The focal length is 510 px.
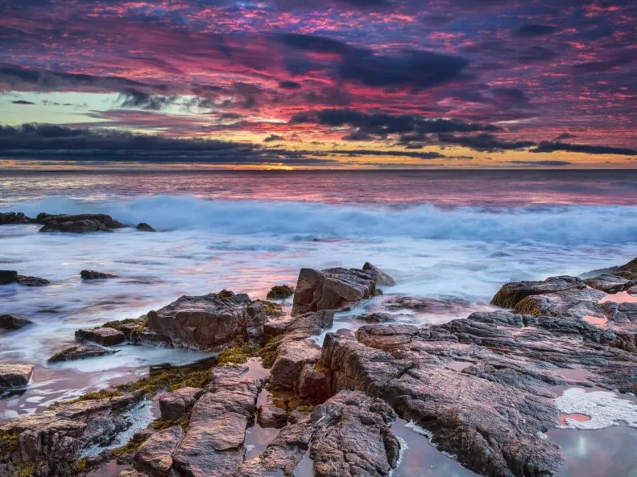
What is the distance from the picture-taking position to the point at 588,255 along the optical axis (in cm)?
1852

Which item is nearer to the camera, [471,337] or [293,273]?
[471,337]

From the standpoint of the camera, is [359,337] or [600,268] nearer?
[359,337]

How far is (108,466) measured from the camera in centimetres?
472

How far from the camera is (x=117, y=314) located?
1067 centimetres

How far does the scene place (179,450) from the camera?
4.29 m

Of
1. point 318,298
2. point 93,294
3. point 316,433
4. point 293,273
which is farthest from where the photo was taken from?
point 293,273

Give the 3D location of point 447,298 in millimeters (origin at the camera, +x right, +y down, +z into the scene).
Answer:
(2832, 1326, 11061)

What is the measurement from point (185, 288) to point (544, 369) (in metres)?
9.43

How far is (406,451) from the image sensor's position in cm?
443

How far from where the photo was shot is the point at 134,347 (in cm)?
836

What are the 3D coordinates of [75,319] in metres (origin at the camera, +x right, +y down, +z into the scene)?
(-4.73, 1.58, 10.23)

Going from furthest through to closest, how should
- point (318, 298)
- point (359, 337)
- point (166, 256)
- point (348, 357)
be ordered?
point (166, 256) → point (318, 298) → point (359, 337) → point (348, 357)

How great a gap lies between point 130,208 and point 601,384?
38471mm

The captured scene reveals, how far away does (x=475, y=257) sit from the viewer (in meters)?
17.9

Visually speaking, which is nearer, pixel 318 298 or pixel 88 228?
pixel 318 298

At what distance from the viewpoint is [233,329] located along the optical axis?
8.48 metres

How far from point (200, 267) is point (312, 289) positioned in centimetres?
694

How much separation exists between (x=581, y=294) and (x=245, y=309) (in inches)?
250

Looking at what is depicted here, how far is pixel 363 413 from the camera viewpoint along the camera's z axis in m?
4.73

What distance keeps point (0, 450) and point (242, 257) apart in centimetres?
1394

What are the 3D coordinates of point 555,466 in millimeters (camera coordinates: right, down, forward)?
(1943, 1875, 4118)

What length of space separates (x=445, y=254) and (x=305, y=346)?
40.7 ft
